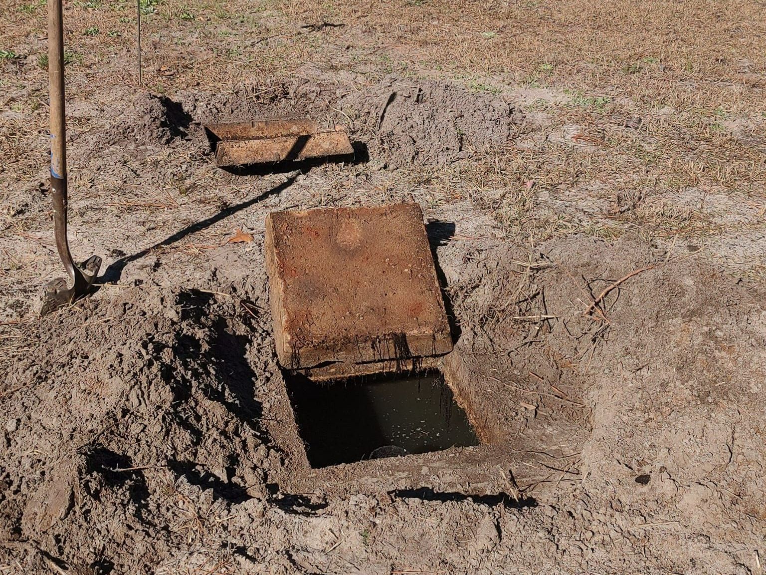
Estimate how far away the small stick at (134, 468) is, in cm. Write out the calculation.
Opposite edges: (110, 470), (166, 465)
True size ~ 26.4 cm
Apparent size = sqrt((166 - 110)**2 + (470 - 465)**2) = 56 px
Focal length ~ 710 px
Depth = focal length * true size / apparent size = 710 * 26.4 / 56 = 334.7 cm
